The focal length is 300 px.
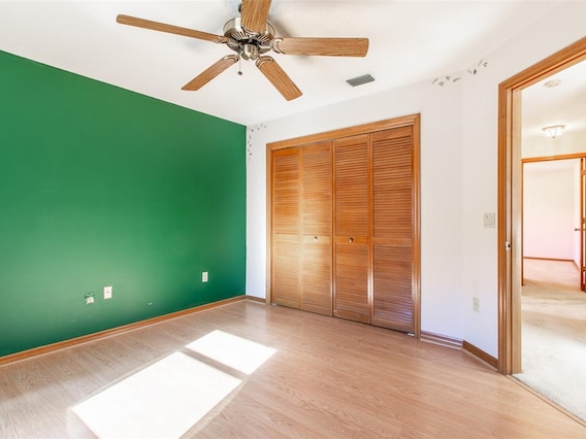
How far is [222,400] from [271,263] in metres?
2.24

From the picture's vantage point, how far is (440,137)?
9.03 feet

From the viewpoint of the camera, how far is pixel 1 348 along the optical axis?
2.27 meters

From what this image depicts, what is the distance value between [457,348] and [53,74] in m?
4.17

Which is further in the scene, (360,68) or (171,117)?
(171,117)

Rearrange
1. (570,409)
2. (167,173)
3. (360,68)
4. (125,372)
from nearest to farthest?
1. (570,409)
2. (125,372)
3. (360,68)
4. (167,173)

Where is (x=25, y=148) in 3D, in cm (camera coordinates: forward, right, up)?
(239, -214, 56)

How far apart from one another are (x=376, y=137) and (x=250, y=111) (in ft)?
5.09

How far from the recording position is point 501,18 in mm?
1962

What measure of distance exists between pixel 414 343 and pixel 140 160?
319cm

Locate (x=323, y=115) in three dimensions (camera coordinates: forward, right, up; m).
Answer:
(3.53, 0.35, 1.21)

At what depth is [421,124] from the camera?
9.38 ft

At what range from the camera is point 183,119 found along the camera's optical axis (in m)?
3.47

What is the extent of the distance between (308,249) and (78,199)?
2.40m

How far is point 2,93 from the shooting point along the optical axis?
229 cm

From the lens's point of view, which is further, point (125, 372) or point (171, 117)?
point (171, 117)

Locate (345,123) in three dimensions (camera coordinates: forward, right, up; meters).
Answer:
(3.36, 0.58, 1.07)

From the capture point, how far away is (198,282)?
11.9ft

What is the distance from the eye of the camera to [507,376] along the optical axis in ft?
7.02

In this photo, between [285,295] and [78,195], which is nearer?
[78,195]

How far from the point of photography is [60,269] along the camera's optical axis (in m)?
2.55

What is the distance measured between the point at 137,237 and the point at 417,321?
2.87 meters

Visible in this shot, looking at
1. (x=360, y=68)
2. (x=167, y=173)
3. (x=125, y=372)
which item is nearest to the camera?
(x=125, y=372)
